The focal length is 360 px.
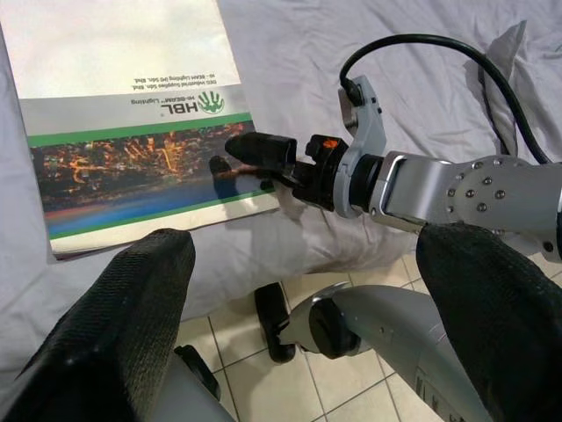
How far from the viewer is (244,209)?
1.101 feet

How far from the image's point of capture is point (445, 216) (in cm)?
23.0

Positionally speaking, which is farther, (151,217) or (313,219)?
(313,219)

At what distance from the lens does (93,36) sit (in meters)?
0.309

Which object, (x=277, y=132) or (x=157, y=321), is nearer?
(x=157, y=321)

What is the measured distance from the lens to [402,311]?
1.232ft

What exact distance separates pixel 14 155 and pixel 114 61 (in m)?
0.114

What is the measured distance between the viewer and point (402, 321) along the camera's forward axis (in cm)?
36.7

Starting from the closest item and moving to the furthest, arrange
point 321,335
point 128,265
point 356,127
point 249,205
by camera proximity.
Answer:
point 128,265 → point 356,127 → point 249,205 → point 321,335

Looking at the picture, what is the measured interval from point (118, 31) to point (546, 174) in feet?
1.148

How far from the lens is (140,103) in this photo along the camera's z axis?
31.3 centimetres

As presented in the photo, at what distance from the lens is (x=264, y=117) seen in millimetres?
363

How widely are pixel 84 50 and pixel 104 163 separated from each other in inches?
4.06

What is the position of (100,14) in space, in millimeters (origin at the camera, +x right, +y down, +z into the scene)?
(-164, -177, 316)

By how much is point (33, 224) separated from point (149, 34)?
0.197 meters

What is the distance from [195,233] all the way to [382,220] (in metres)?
0.160

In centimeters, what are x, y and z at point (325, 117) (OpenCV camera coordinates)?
(4.7, -10.4, 39.4)

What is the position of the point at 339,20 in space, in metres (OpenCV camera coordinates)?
(0.070, -0.236, 0.436)

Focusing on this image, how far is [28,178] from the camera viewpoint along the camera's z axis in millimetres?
265

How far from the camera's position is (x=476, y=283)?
7.5 centimetres

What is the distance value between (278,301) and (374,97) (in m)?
0.612

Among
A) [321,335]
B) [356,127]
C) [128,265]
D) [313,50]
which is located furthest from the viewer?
[321,335]

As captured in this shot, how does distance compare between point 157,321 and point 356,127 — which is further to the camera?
point 356,127
